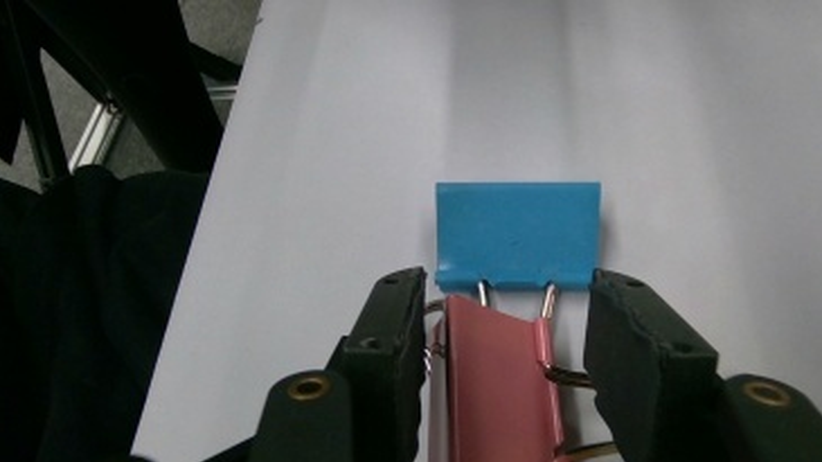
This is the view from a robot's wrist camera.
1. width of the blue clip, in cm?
2.7 centimetres
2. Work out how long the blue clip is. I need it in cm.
4.0 centimetres
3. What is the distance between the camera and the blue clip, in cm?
12.3 centimetres
